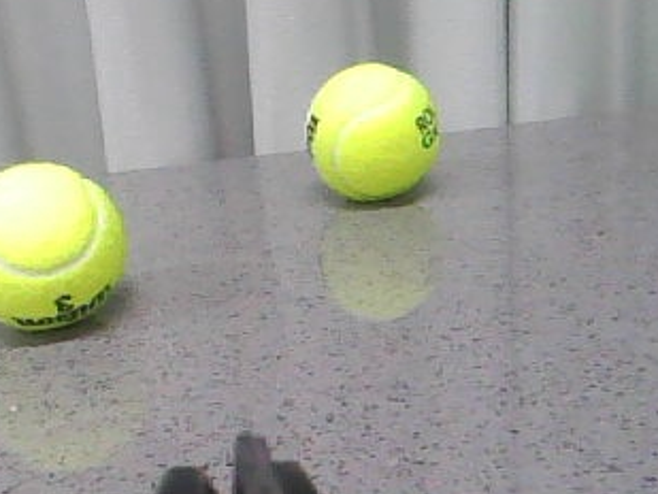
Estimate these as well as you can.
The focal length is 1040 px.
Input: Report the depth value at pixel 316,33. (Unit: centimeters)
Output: 65.8 centimeters
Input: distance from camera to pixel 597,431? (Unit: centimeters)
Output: 31.7 centimeters
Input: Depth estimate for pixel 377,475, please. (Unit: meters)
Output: 0.304 meters
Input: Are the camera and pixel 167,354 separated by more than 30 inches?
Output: no
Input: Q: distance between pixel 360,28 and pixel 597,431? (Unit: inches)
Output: 15.8 inches
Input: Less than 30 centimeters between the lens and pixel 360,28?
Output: no
